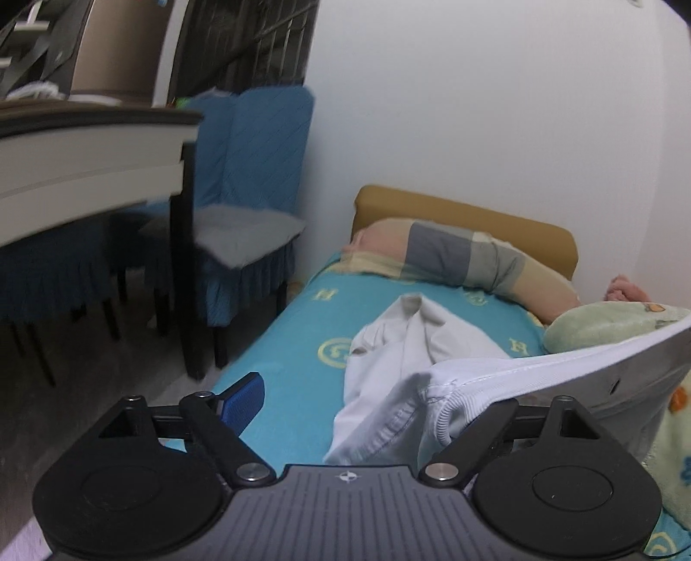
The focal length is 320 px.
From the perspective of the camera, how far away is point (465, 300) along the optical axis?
0.77 meters

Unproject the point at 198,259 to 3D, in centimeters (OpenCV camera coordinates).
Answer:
(-45.9, -12.0, 88.6)

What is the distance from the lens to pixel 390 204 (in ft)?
3.75

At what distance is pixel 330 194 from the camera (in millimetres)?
1363

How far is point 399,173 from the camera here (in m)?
1.23

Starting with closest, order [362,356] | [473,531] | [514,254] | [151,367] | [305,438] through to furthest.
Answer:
[473,531], [305,438], [362,356], [514,254], [151,367]

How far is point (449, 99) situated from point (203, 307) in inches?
47.24

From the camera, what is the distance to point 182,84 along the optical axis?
1.51m

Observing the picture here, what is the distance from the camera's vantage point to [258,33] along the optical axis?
1279 millimetres

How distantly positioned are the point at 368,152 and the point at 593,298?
1141 millimetres

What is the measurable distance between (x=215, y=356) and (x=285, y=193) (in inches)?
26.25

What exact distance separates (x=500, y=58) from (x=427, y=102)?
15.33 inches

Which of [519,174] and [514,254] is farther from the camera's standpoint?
[519,174]

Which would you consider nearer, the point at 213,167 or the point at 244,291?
the point at 244,291

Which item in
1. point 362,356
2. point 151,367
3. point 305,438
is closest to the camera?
point 305,438

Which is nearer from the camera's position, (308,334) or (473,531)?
(473,531)

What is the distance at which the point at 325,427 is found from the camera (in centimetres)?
35.0

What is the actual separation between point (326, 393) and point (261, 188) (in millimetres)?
1059

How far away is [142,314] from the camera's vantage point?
4.073ft

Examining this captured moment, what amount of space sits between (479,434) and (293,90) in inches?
53.76

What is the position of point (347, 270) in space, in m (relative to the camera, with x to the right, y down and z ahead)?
(-0.011, -0.073, 0.829)

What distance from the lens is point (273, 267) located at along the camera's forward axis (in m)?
1.09

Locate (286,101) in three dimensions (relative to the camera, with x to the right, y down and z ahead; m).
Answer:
(-0.266, -0.805, 1.108)
